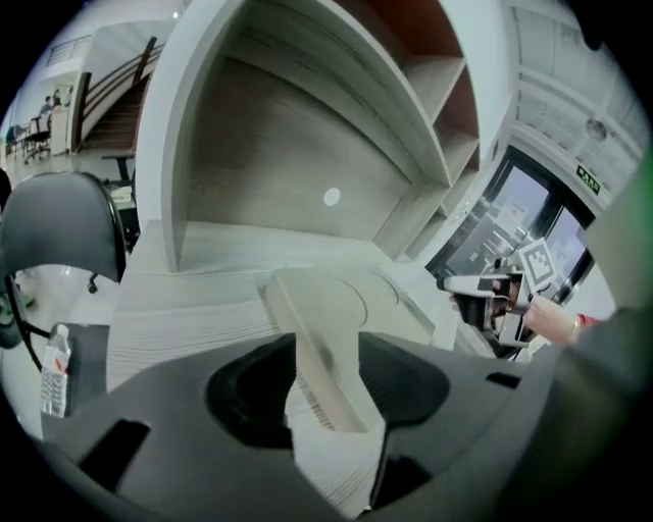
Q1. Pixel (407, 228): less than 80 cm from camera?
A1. Yes

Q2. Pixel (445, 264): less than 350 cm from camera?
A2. Yes

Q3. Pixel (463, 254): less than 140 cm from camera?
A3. No

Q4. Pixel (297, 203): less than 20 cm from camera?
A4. No

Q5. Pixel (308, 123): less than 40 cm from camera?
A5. Yes

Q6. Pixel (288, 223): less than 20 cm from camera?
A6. No

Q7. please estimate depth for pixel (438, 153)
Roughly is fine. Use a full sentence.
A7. Pixel (438, 153) sits 26 cm from the camera.

